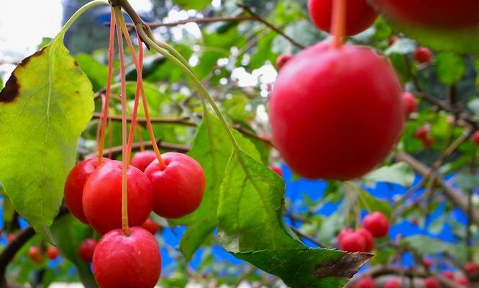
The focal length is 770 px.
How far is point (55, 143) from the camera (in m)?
0.144
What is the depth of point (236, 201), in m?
0.145
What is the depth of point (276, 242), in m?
0.143
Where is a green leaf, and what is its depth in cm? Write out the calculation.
Location: (214, 173)
Edge pixels: (188, 259), (217, 118)
Size in pixels = √((217 − 188)² + (259 − 118)²) = 144 px
True size ≈ 3.1 cm
Depth = focal length × true size ÷ size in pixels = 770 × 3.1 ÷ 144 = 16.6 cm
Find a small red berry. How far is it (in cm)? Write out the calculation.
Location: (111, 196)
Edge pixels: (83, 207), (151, 185)
Size in pixels = √((151 − 83)² + (207 − 185)²) = 71 px
True size ≈ 1.2 cm
Depth = focal length × true size ÷ size in pixels = 770 × 1.2 ÷ 71 = 13.0 cm
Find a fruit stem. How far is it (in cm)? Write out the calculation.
Location: (124, 125)
Edge pixels: (117, 6), (126, 233)
Size in pixels = √((126 − 117)² + (233 − 6)²) = 227 px
True size ≈ 4.0 cm
Depth = focal length × true size ÷ size in pixels = 770 × 4.0 ÷ 227 = 13.6 cm
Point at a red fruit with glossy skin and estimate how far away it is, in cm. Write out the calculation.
Location: (336, 111)
Edge pixels: (301, 175), (370, 50)
Size in pixels = √((370 − 301)² + (175 − 50)²) = 143 px
True size ≈ 1.7 cm
Depth = focal length × true size ÷ size in pixels = 770 × 1.7 ÷ 143 = 9.2 cm
